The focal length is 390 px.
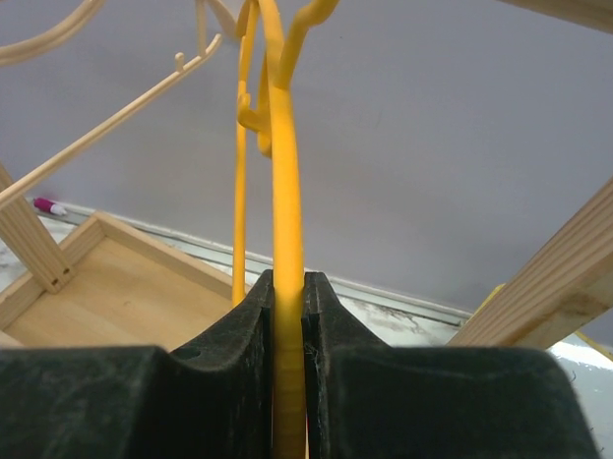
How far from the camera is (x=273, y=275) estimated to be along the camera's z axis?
0.126 m

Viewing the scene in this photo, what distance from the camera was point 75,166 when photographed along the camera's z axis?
0.646 meters

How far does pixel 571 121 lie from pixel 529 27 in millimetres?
113

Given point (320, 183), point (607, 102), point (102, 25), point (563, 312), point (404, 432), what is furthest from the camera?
point (320, 183)

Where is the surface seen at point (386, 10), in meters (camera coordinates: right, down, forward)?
(0.074, -0.205, 0.358)

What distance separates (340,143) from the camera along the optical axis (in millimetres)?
482

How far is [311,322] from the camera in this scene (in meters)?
0.096

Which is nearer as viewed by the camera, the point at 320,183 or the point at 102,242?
the point at 320,183

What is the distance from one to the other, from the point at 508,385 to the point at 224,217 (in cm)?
63.9

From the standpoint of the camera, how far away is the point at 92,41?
1.489 ft

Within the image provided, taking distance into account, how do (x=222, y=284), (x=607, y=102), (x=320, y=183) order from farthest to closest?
(x=222, y=284), (x=320, y=183), (x=607, y=102)

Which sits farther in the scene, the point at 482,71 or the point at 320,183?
the point at 320,183

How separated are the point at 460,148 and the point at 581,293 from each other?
32.6 cm

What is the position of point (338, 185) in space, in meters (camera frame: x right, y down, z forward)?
(0.045, -0.061, 0.536)

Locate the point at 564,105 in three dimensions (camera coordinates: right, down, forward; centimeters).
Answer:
(25.9, -12.4, 38.1)

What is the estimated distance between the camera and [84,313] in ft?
1.933

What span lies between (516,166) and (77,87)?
0.565 m

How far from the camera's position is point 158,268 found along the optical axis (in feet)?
2.132

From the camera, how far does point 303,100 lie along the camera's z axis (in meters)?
0.449

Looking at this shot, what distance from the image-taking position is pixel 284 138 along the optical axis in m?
0.150

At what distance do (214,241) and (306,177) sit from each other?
0.256 m

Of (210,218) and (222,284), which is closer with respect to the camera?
(222,284)

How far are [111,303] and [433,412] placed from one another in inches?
26.03
